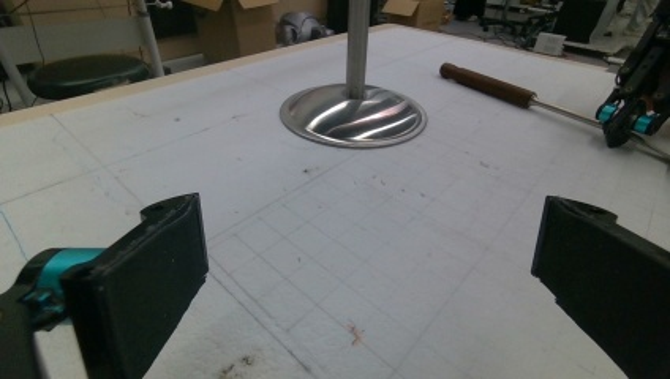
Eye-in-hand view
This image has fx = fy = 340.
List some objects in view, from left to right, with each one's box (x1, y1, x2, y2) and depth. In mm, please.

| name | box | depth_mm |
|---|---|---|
| black round stool | [27, 54, 152, 99] | 911 |
| cardboard box | [183, 0, 278, 63] | 2017 |
| round metal stand | [280, 0, 427, 148] | 338 |
| wooden handled metal rod | [439, 63, 670, 161] | 391 |

